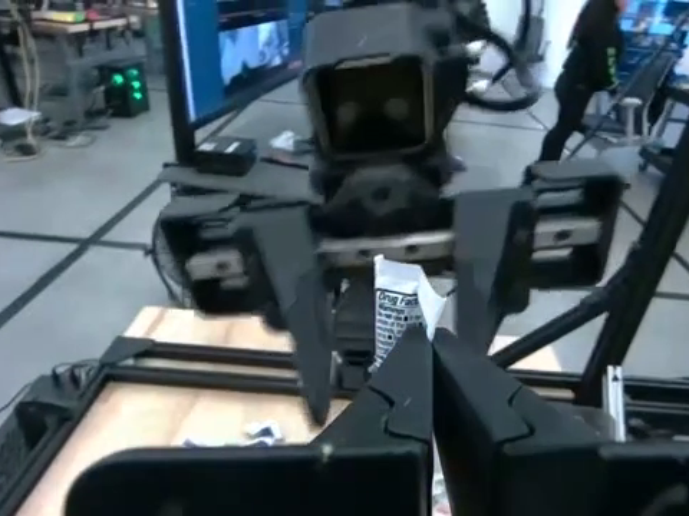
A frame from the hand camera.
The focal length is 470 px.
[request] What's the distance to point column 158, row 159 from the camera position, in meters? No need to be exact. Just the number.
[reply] 3.86
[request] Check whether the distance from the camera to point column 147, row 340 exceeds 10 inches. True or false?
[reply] true
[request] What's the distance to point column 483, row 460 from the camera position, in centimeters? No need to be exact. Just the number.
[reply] 6
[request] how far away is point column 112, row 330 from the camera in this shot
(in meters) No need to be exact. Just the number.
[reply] 2.10
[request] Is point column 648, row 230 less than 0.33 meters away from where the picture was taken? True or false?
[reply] false
